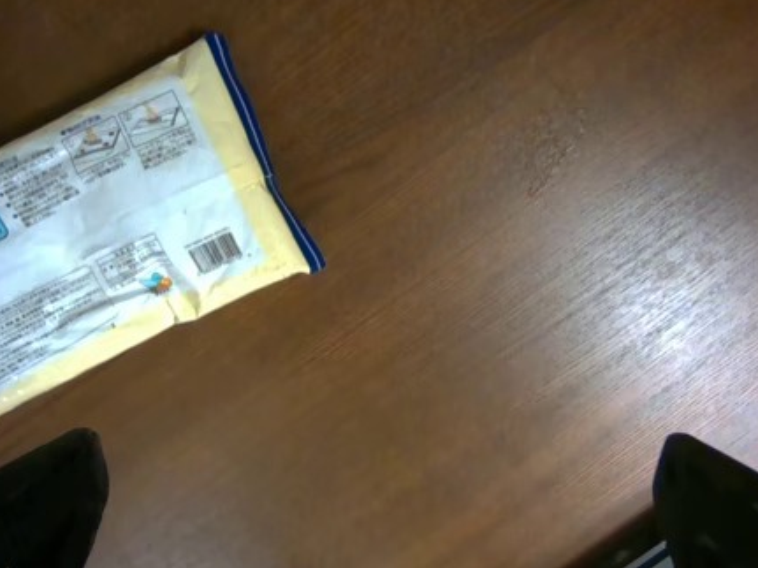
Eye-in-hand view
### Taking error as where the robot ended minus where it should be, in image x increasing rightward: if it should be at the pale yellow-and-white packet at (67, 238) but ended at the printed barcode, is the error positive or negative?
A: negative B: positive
B

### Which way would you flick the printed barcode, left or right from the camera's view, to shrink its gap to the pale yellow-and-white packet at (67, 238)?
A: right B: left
B

